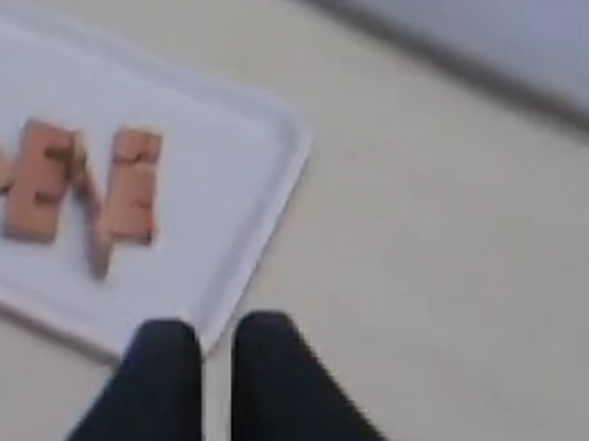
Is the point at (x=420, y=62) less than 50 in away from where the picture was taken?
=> Yes
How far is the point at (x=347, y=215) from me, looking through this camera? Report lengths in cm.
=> 58.5 cm
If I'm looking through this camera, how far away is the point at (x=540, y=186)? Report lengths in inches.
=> 25.2 in
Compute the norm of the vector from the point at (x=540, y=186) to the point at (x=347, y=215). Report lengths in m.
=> 0.122 m
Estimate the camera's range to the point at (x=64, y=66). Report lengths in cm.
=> 60.8 cm
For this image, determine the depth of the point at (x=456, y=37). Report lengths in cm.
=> 68.1 cm
